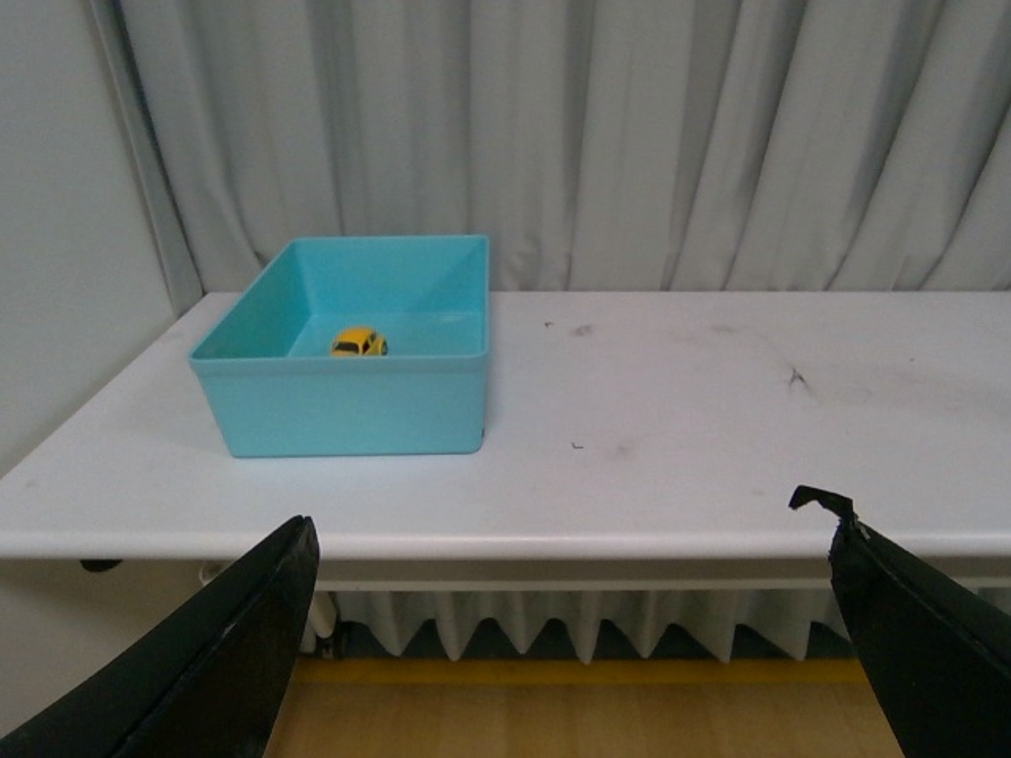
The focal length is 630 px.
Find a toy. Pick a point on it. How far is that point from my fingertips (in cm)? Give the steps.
Where the fingertips would meet: pixel (560, 520), depth: about 10.2 cm
Toy: pixel (359, 340), depth: about 65.1 cm
Ahead = object depth - fingertip depth = 65.1 - 10.2 = 54.9 cm
Right of the fingertips: about -15.9 cm
Down from the fingertips: about -7.1 cm
Distance = sqrt(ahead^2 + right^2 + down^2) = sqrt(54.9^2 + (-15.9)^2 + (-7.1)^2) = 57.6 cm
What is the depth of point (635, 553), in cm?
45.1
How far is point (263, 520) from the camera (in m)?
0.470
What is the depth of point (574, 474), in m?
0.518
